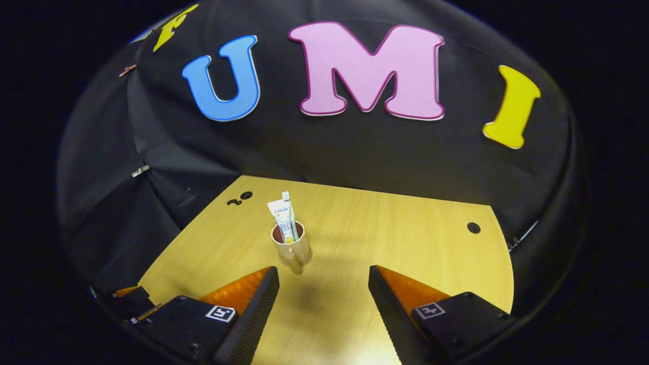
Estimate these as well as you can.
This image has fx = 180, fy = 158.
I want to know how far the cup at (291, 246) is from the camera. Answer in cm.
About 34.9 centimeters.

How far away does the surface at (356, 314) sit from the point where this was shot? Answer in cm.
About 27.9 centimeters.

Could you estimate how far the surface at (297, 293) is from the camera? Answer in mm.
About 337 millimeters.

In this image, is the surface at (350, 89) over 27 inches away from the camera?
No.

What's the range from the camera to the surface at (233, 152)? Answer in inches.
About 24.0 inches.

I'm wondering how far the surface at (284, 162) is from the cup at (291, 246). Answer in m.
About 0.354 meters.

